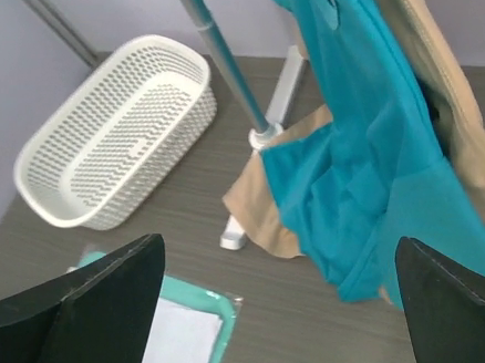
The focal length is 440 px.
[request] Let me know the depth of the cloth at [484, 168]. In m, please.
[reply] 0.210 metres
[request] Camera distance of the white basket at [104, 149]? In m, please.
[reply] 0.805 metres
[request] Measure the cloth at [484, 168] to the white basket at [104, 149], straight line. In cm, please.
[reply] 73.9 centimetres
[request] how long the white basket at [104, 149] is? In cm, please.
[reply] 35.7 centimetres
